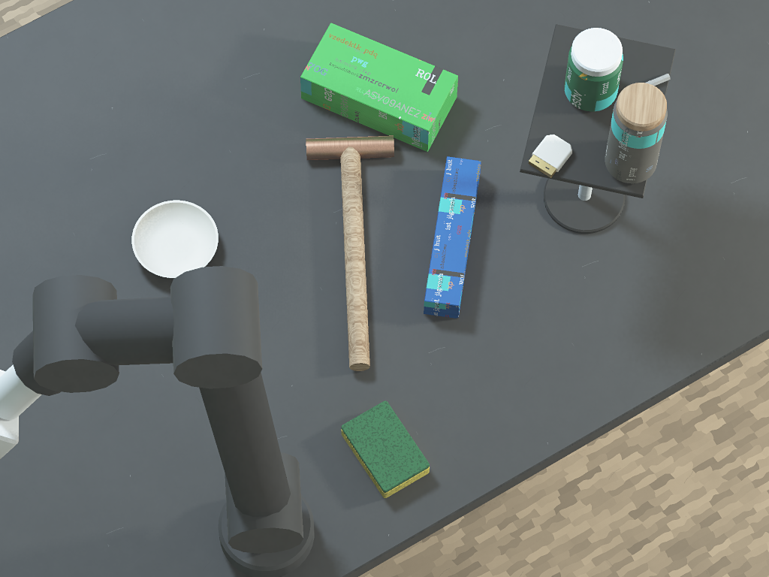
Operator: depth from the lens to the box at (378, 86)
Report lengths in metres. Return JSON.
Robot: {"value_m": 3.31}
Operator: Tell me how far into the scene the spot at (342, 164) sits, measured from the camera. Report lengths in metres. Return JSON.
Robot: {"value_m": 3.31}
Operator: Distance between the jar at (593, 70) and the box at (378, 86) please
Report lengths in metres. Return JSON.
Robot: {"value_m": 0.39}
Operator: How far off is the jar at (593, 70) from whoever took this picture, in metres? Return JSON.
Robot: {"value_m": 3.01}
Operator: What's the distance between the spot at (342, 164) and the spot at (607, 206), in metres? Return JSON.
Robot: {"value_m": 0.33}
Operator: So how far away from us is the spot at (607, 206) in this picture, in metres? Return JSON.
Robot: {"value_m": 3.30}
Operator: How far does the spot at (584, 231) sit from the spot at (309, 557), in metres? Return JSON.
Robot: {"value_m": 0.54}
